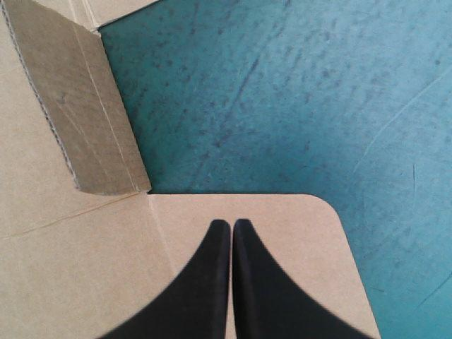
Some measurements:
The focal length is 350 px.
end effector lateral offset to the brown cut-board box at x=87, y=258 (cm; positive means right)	-8.8
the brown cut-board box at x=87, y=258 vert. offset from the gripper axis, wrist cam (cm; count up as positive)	-6.6
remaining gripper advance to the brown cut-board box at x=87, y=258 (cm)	7.9
